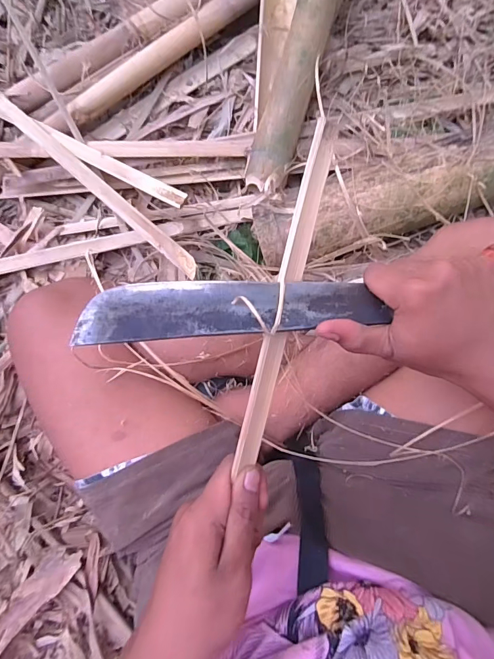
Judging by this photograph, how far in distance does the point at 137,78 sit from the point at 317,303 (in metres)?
0.626

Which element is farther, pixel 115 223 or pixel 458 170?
pixel 115 223

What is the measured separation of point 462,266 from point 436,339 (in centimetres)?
5.5

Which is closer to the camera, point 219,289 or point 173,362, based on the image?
point 219,289

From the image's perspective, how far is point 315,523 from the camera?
1.216ft

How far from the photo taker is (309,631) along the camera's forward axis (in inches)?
12.19

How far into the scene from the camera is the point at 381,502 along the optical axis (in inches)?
15.42

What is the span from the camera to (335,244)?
1.838 feet

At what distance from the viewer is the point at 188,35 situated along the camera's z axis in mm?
637

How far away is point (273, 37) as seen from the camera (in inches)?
24.14

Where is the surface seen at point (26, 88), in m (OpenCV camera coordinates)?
(-0.378, -0.422, 0.682)

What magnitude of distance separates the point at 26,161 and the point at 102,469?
0.551 meters

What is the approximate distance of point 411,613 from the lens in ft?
1.016

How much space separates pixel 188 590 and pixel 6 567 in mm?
434

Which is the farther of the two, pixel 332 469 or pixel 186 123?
pixel 186 123

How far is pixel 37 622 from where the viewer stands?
1.754 feet

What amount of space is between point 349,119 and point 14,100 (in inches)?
22.76

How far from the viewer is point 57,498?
597mm

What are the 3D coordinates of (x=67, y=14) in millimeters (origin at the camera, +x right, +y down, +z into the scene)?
(-344, -615, 742)

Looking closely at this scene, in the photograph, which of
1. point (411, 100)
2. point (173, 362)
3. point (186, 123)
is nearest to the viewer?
point (173, 362)

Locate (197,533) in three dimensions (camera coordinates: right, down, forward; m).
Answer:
(-0.029, 0.125, 0.261)

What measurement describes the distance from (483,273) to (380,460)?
0.224 metres

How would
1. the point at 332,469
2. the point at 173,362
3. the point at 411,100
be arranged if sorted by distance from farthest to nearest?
the point at 411,100 > the point at 173,362 > the point at 332,469
